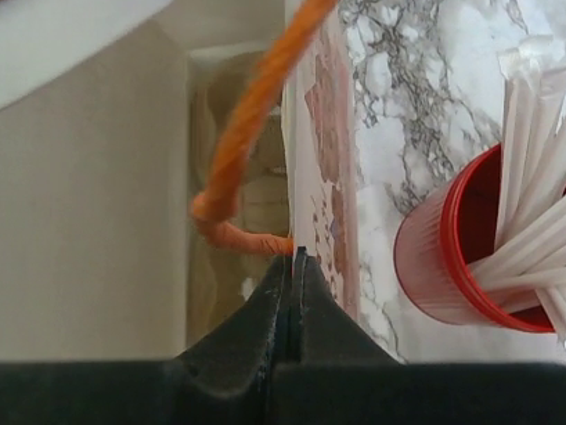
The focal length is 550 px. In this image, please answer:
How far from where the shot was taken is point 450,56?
1.505ft

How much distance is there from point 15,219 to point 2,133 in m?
0.039

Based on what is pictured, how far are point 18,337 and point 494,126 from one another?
14.88 inches

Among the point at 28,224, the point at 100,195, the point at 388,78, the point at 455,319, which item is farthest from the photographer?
the point at 388,78

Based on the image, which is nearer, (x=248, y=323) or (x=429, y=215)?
(x=248, y=323)

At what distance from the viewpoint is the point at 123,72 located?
1.089 feet

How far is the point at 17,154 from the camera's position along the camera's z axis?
10.06 inches

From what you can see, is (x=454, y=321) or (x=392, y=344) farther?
(x=392, y=344)

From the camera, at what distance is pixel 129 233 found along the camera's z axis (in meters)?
0.339

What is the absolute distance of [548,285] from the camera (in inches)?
11.91

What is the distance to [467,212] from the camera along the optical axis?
38.0cm

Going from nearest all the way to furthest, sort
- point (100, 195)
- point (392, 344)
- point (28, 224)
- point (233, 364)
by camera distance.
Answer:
point (233, 364), point (28, 224), point (100, 195), point (392, 344)

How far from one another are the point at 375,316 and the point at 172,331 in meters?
0.153

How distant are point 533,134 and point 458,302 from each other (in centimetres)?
10.4

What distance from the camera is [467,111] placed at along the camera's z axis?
449 millimetres

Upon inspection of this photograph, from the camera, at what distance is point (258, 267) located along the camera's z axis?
1.307ft

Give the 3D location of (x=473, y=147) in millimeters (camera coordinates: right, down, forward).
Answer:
(160, -54, 444)

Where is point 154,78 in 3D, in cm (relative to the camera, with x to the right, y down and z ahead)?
(-8.5, -8.9, 36.5)

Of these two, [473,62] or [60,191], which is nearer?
[60,191]

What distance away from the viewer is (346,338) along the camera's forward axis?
90 mm

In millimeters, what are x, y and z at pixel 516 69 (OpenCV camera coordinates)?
(106, -65, 238)

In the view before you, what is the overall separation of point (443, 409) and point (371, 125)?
42.9 cm

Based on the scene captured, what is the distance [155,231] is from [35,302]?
0.109 m
